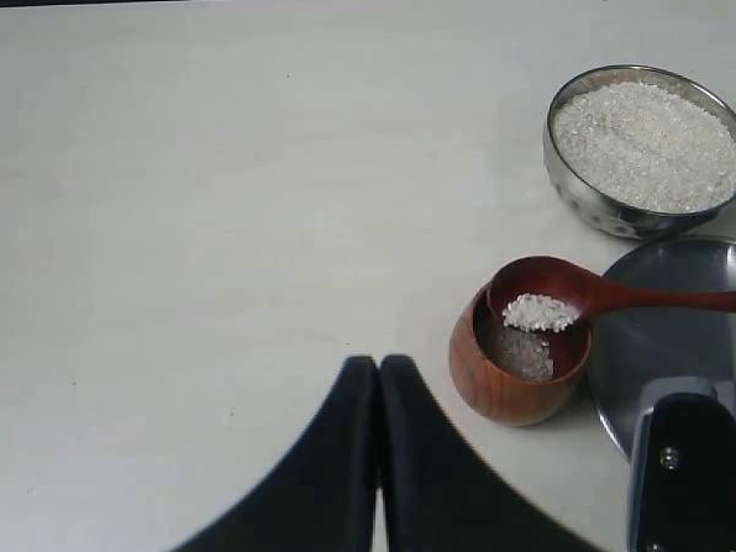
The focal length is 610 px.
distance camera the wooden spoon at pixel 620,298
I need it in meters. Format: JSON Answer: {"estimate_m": 0.323}
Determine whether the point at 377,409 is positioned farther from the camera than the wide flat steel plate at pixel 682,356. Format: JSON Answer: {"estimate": false}
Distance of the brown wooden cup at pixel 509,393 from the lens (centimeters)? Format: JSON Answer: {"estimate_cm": 32.6}
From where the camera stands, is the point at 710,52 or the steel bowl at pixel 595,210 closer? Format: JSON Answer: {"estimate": "steel bowl at pixel 595,210"}
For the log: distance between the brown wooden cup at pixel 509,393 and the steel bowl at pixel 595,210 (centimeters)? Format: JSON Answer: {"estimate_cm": 15.4}
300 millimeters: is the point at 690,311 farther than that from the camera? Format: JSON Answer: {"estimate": true}
